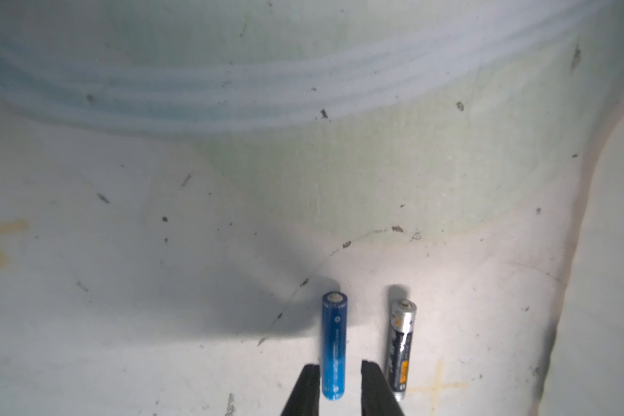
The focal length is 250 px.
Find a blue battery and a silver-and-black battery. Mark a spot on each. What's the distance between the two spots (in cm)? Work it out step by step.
Blue battery: at (334, 298), depth ≈ 10.0 cm
Silver-and-black battery: at (402, 306), depth ≈ 10.4 cm
Offset in the image plane ≈ 2.8 cm
Depth offset = 10.4 - 10.0 = 0.4 cm
Straight-line distance = √(offset in the image plane² + depth offset²) = √(2.8² + 0.4²) = 2.8 cm
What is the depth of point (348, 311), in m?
0.108
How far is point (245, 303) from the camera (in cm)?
10.1
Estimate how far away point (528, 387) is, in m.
0.132
